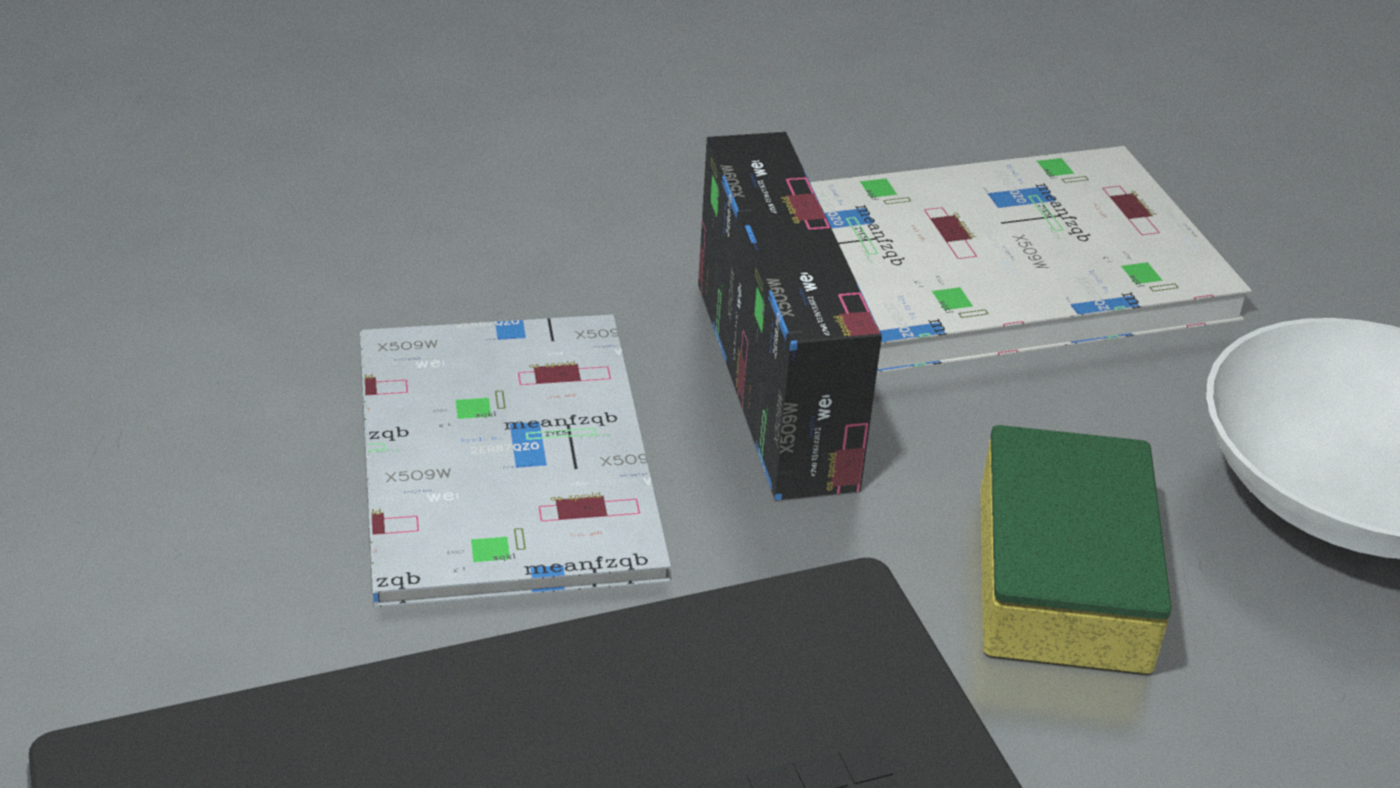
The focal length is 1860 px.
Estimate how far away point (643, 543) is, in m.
0.808
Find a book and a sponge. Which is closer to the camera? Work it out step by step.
Book: at (1024, 256), depth ≈ 98.1 cm
Sponge: at (1072, 550), depth ≈ 77.6 cm
Compare the depths: 77.6 < 98.1
Answer: sponge
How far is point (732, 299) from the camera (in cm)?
89.8
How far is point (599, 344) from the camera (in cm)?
91.9
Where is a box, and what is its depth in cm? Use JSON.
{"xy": [787, 316], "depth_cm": 80.6}
